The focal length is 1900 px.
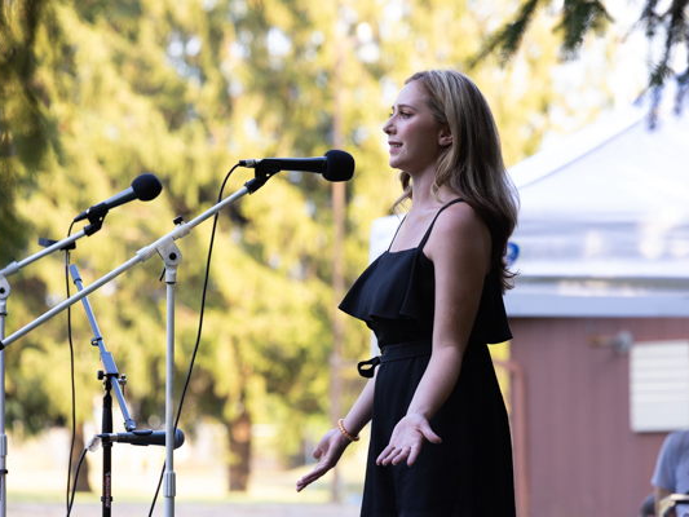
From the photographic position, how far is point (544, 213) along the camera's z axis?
26.0 ft

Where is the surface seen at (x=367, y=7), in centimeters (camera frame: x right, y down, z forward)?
(47, -508, 3834)

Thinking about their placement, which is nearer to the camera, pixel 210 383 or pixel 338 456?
pixel 338 456

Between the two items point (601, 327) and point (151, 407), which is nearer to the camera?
point (601, 327)

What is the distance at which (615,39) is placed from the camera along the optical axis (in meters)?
8.04

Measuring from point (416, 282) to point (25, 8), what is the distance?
4.13 feet

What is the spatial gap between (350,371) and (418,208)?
31.7 m

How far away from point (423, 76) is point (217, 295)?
107ft

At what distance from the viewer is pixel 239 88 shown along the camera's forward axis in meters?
37.7

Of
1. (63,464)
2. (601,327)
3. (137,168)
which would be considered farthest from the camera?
(63,464)

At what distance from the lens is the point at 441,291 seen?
3931 mm

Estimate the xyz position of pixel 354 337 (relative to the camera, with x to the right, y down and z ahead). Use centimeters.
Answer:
(20, 156, 3725)

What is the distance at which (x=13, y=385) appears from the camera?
33.1m

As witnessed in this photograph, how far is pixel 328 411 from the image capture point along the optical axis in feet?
128

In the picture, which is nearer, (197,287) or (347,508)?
(347,508)

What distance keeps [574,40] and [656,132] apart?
90 centimetres

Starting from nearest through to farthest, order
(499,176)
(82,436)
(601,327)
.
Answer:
(499,176) < (601,327) < (82,436)

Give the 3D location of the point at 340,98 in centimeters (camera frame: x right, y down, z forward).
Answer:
(-8, -313, 3728)

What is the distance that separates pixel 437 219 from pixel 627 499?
1601 centimetres

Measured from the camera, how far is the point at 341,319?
36376 millimetres

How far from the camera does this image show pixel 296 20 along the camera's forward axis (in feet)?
126

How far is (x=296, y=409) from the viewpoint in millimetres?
39380

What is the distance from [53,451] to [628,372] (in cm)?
5475
